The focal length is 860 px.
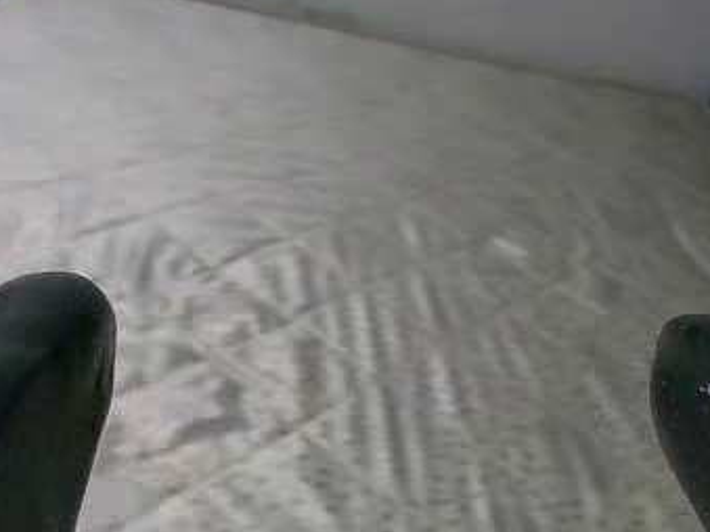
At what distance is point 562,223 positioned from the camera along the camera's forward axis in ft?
3.33

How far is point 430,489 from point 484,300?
0.27 metres

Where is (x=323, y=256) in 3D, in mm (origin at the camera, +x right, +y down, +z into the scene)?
(-30, -8, 818)

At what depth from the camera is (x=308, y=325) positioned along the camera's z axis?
0.72 m

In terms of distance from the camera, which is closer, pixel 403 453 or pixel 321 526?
pixel 321 526

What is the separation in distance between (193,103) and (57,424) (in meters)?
0.99

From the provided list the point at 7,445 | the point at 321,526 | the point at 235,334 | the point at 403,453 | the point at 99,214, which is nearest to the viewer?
the point at 7,445

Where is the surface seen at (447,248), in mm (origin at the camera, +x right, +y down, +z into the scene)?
(95, -18, 891)

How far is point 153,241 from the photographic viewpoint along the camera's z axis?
0.77m

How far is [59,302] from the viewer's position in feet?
0.29

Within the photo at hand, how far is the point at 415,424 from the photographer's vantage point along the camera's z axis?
2.120ft

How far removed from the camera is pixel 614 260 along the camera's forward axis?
3.173ft

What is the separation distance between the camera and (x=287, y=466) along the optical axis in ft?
1.90

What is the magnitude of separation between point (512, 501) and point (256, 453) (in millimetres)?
183

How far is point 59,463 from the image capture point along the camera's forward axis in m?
0.08

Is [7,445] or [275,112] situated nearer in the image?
[7,445]

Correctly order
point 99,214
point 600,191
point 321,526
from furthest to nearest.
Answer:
point 600,191 → point 99,214 → point 321,526

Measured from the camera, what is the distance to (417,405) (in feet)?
2.18

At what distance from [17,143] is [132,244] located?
7.95 inches

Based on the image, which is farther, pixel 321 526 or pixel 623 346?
pixel 623 346

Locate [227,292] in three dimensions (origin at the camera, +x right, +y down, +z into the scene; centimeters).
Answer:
(-10.9, 2.3, 72.9)

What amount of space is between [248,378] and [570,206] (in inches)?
22.23

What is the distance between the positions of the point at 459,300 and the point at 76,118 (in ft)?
1.52
